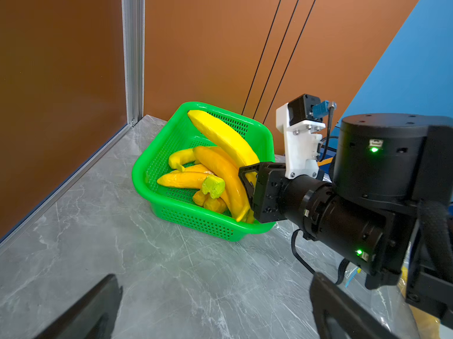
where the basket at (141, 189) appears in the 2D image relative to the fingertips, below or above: above
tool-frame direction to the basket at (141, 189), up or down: down
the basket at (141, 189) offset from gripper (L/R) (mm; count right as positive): -115
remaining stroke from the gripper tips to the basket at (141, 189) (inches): 7.7
